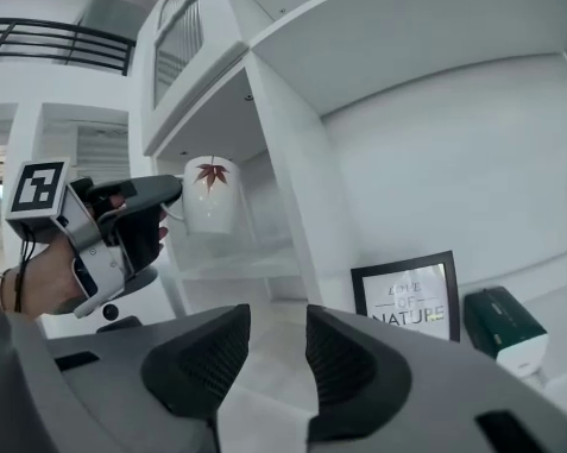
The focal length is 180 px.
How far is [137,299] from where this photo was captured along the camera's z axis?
532mm

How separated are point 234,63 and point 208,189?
16.0cm

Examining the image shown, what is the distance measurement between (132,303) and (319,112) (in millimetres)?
838

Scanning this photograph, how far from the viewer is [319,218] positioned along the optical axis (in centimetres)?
20.4

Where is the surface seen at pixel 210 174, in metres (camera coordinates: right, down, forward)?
(-0.086, -0.061, 0.196)

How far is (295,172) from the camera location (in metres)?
0.173

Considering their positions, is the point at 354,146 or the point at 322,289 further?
the point at 354,146

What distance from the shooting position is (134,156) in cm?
103.3

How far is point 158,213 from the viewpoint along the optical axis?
0.195 meters

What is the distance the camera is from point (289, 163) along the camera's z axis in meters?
0.165

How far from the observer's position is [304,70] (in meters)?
0.205

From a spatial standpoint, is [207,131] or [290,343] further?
[290,343]

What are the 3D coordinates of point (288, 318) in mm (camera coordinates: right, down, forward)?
(14, 250, 467)

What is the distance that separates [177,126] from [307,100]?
0.771 feet

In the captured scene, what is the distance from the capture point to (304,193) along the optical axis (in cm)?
18.2

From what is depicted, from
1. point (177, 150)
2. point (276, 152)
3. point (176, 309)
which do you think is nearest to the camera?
point (276, 152)

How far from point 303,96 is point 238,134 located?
0.144 m

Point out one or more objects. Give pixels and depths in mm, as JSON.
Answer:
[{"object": "cup", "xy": [210, 195], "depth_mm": 196}]
